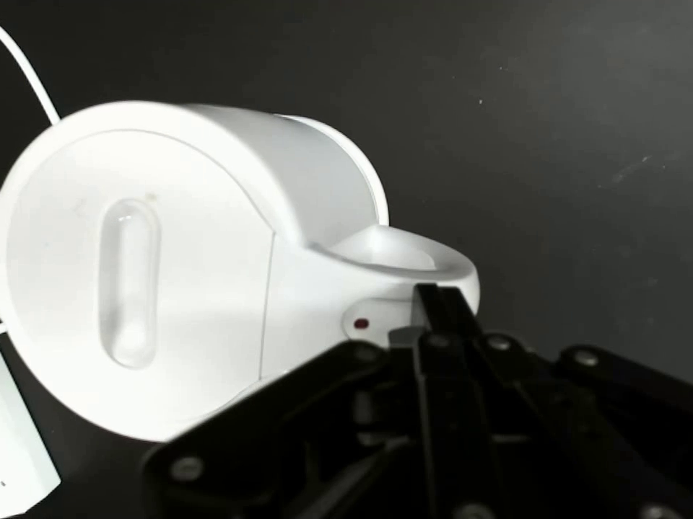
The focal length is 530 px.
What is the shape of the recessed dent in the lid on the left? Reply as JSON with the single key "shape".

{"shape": "elongated oval"}

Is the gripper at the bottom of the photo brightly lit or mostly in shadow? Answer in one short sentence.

The gripper is mostly in dark shadow.

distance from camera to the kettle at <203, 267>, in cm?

17.4 centimetres

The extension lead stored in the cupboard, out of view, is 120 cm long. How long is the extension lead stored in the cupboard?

120 cm

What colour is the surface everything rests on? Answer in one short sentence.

The surface is very dark grey, almost black.

